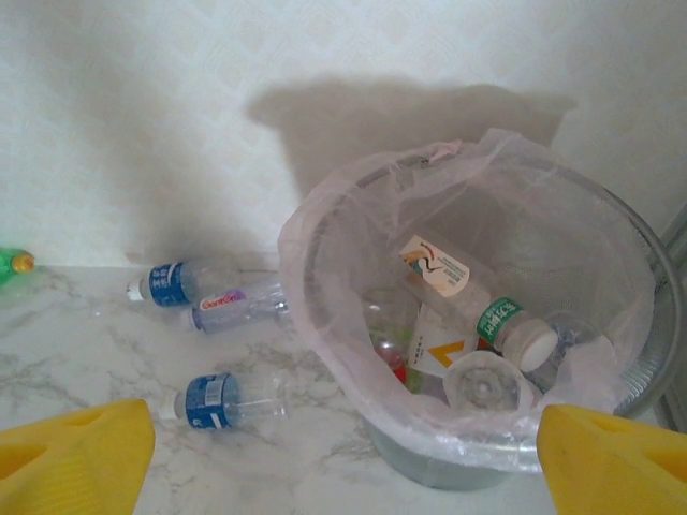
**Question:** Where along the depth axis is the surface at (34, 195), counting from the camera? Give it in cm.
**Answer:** I'd say 58.5 centimetres.

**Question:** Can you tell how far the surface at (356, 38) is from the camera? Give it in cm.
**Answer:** That's 36.7 centimetres.

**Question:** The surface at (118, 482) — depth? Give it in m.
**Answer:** Approximately 0.081 metres.

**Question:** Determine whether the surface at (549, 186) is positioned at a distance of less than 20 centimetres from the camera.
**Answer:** No.

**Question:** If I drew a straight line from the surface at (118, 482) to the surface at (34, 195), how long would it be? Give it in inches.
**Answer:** 25.5 inches or so.

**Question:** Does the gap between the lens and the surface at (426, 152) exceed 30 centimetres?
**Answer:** Yes.

